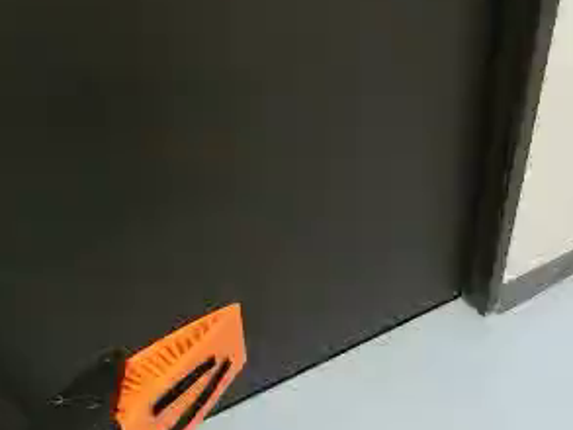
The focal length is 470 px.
**Question:** Of the door at (155, 14) and pixel (63, 370), which one is farther from the camera?
**Answer:** Pixel (63, 370), it's more distant.

**Question:** Of pixel (149, 276) and pixel (337, 419), which one is farther from the camera?
**Answer:** Pixel (337, 419), it's more distant.

**Question:** Of pixel (10, 266) and pixel (456, 241), which one is farther from the camera?
**Answer:** Pixel (456, 241), it's more distant.

**Question:** Of pixel (104, 413) and pixel (446, 135), which one is farther from the camera?
**Answer:** Pixel (446, 135), it's more distant.

**Question:** Give an estimate of the distance between pixel (446, 135) and the door at (155, 14). (in mm) Roughly is fine.
**Answer:** Close to 502 mm.

